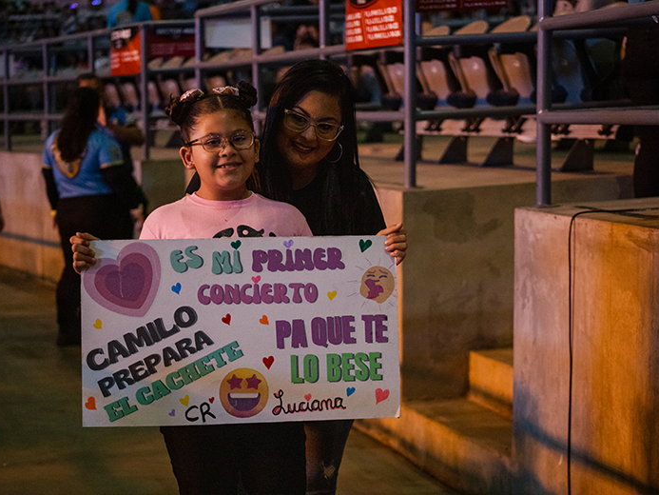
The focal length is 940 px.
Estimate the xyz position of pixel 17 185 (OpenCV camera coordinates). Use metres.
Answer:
(-3.19, -0.64, 9.55)

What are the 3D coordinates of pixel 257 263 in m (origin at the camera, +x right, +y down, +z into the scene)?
(-0.18, 0.04, 2.29)

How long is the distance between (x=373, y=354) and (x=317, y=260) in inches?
10.6

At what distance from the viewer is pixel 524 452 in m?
3.63

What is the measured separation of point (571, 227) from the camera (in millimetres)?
3288

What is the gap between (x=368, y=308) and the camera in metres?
2.31

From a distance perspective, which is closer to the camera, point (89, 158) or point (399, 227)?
point (399, 227)

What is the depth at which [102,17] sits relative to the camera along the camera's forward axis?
24.8 m

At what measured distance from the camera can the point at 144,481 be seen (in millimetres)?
3988

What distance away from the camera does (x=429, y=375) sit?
4.54 meters

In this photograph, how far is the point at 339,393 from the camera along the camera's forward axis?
2.30 m

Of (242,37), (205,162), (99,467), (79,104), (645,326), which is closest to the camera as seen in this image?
(205,162)

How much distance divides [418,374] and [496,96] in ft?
8.26

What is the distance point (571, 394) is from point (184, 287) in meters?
1.63

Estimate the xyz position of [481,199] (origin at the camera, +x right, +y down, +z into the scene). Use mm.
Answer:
(746, -235, 4603)

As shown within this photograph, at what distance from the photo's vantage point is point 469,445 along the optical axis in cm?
393

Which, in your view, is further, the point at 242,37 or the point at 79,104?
the point at 242,37

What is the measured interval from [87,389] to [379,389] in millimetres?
705

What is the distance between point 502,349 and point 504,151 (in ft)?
6.94

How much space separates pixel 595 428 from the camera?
320cm

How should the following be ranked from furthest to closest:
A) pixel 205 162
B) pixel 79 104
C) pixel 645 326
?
pixel 79 104
pixel 645 326
pixel 205 162

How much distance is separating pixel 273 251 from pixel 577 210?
1.55 meters
